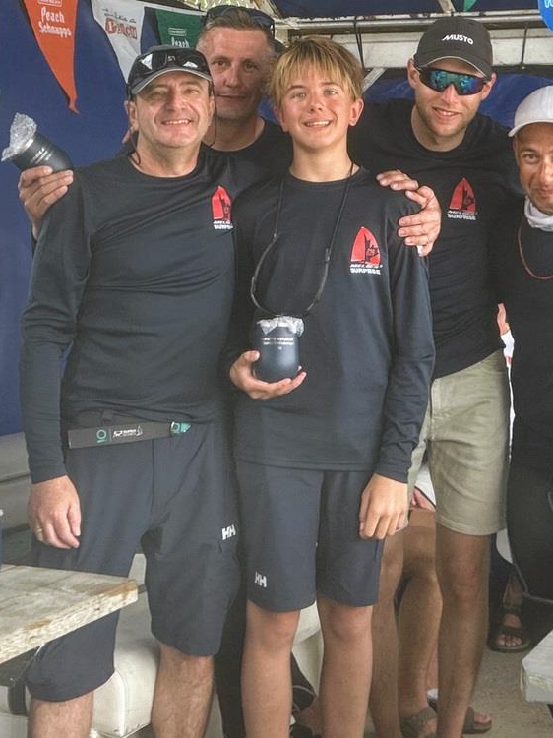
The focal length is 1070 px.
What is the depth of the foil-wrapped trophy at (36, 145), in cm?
235.0
